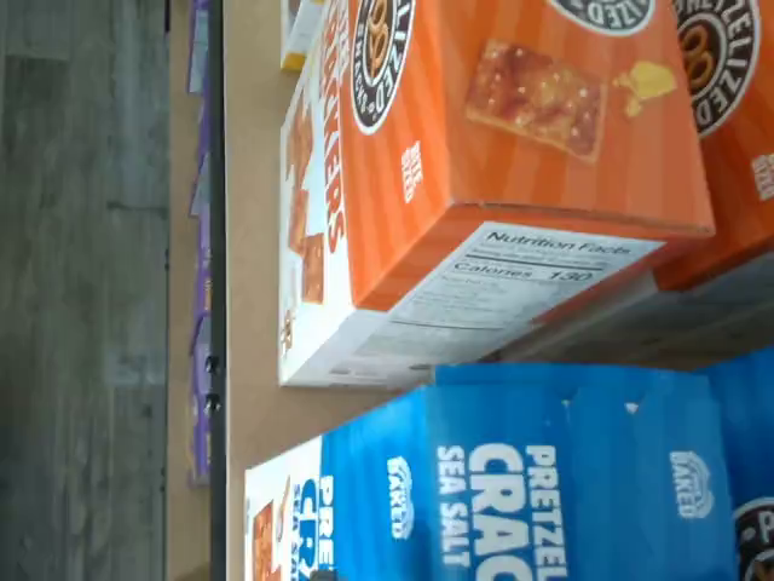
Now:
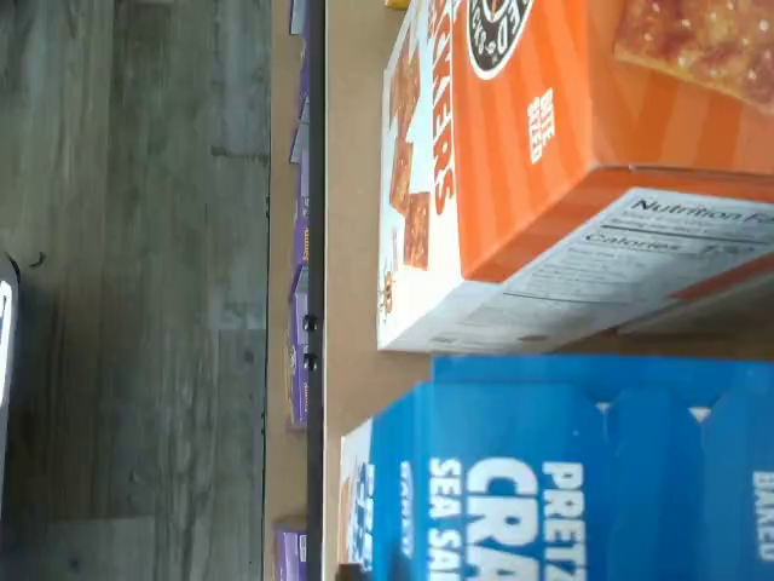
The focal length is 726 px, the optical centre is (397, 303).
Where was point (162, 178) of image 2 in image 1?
[55, 231]
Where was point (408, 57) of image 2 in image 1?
[302, 115]
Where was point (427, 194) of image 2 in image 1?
[321, 235]
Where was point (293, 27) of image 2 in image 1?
[191, 85]
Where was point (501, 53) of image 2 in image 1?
[379, 112]
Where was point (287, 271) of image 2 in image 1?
[187, 324]
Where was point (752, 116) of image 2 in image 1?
[575, 164]
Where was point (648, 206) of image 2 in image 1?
[500, 237]
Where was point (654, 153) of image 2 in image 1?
[499, 193]
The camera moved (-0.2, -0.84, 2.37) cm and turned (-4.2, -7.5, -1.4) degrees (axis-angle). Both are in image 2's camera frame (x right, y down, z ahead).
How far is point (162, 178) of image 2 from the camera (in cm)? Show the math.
Match in image 1: (55, 231)
Lens distortion: small
Corrected for the turn = (55, 231) rotated by (4.2, 7.5, 1.4) degrees = (165, 175)
Disparity in x = 165 - 162 = 3 px, too small to triangulate
Depth by eye ≈ 106.4 cm
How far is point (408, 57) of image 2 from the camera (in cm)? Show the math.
Match in image 1: (302, 115)
Lens distortion: small
Corrected for the turn = (302, 115) rotated by (4.2, 7.5, 1.4) degrees = (402, 58)
Disparity in x = 402 - 408 = -6 px, too small to triangulate
Depth by eye ≈ 29.1 cm
